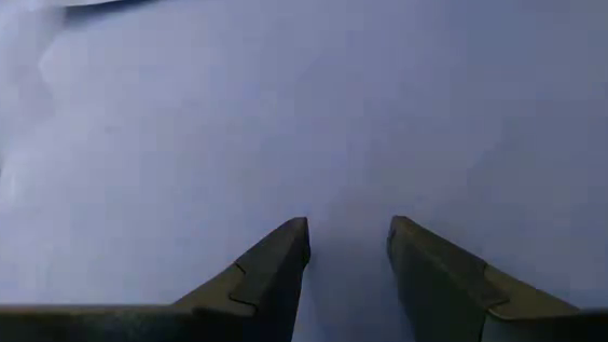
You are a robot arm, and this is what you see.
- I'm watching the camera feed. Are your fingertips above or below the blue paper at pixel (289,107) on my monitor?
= below
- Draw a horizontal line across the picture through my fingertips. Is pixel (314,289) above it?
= no
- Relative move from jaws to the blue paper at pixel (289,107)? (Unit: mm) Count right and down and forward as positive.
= -20, -33, 43
